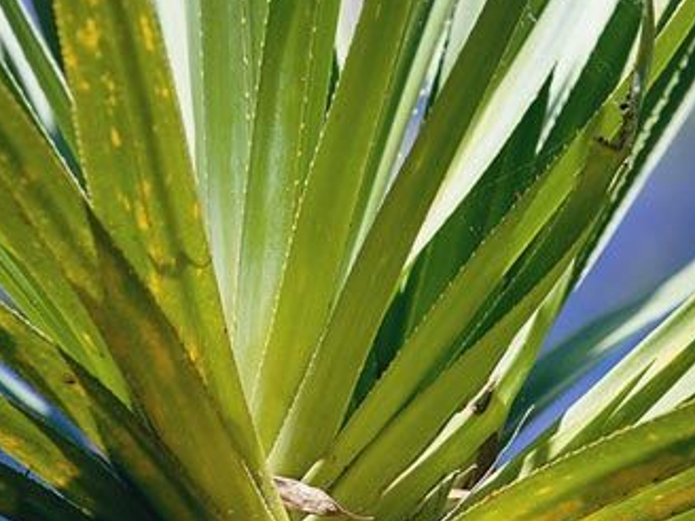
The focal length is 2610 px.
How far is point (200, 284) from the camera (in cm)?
142.4
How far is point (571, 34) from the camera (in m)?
1.796
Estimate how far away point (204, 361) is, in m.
1.442
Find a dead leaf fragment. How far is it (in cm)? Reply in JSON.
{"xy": [310, 498], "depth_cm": 148.8}
